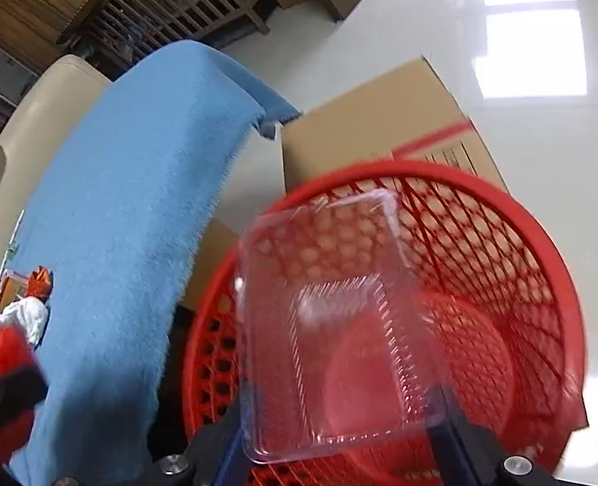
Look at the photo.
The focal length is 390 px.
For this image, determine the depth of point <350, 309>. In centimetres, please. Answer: About 11.8 centimetres
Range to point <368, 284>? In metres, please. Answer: About 0.121 metres
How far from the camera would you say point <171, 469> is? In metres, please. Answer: About 0.072 metres
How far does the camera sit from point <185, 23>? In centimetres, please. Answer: About 202.2 centimetres
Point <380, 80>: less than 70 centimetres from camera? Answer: Yes
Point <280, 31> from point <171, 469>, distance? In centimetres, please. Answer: About 209.5 centimetres
